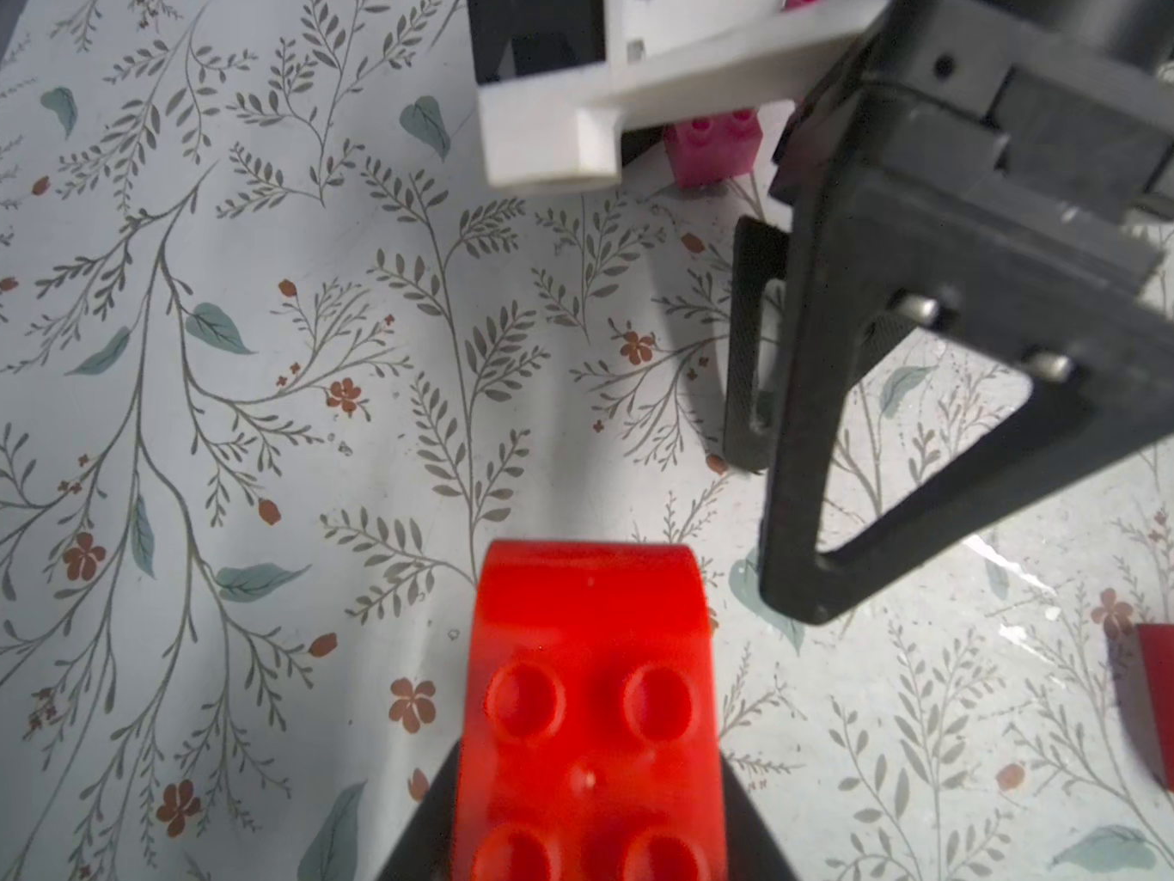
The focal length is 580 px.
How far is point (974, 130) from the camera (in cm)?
8.1
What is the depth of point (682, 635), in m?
0.074
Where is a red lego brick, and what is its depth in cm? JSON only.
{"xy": [590, 798], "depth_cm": 6.8}
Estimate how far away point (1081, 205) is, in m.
0.084
